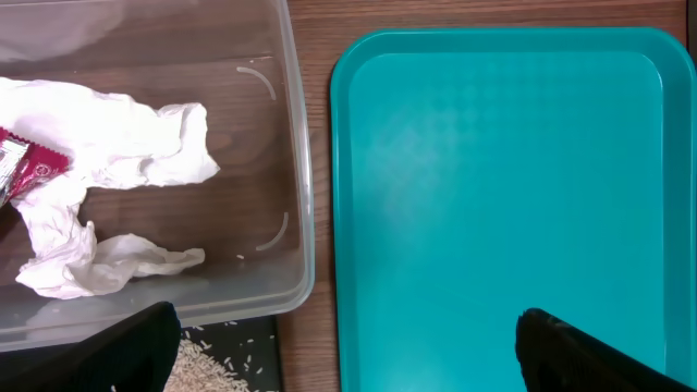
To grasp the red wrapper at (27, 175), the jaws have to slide left.
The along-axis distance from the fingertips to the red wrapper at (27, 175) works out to 0.14 m.
